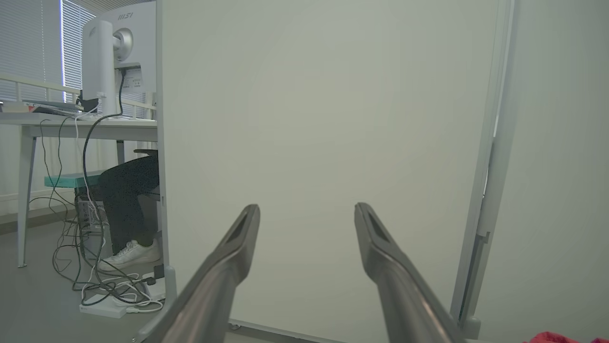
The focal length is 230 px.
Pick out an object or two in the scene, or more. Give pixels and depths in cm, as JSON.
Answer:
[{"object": "monitor", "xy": [119, 57], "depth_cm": 106.4}]

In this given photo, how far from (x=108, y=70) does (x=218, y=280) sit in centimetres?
134.8

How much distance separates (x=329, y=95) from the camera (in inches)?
26.07

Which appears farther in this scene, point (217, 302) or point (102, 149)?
point (102, 149)

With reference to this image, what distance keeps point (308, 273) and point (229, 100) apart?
60.5 cm

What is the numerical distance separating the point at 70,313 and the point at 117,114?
0.848m

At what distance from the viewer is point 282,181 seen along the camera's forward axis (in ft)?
2.399

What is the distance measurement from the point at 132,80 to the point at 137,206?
712 millimetres

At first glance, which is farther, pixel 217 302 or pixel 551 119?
pixel 551 119

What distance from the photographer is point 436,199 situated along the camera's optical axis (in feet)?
2.131

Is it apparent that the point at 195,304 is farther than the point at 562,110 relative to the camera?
No

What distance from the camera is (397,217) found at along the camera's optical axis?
2.225 feet

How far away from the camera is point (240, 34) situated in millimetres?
690

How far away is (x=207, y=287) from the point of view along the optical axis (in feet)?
0.225

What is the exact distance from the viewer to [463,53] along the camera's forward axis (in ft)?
1.902

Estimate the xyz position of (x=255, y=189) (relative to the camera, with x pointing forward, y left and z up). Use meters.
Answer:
(0.754, 0.155, 0.001)

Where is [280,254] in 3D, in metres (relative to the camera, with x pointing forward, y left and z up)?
(0.772, 0.076, -0.213)

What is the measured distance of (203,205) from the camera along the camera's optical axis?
2.638ft
